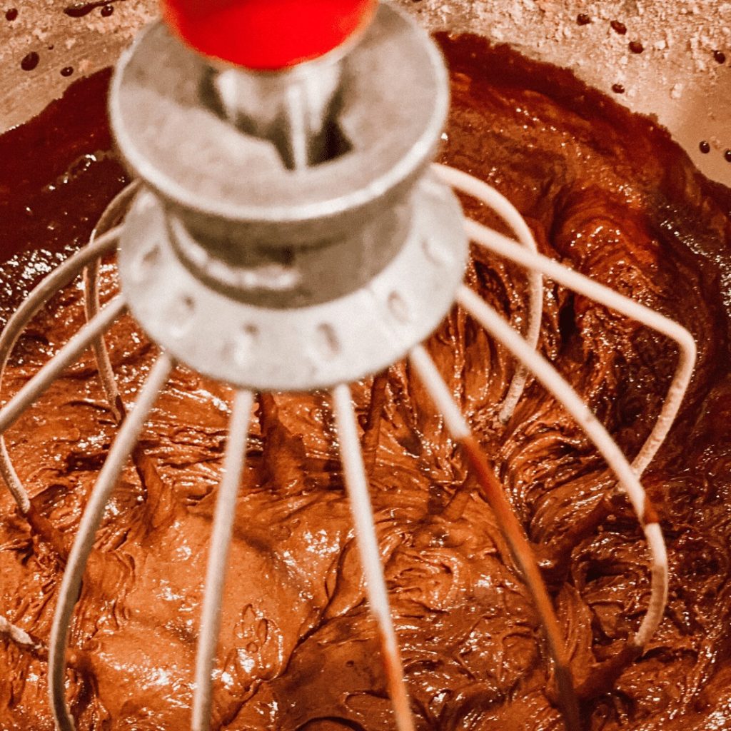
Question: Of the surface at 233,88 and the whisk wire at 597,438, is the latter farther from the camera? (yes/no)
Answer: yes

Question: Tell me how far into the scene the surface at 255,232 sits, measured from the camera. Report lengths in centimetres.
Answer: It's roughly 13.0cm from the lens.

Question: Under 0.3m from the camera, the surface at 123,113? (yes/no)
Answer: yes

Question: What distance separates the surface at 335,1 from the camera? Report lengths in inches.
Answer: I'd estimate 5.0in.

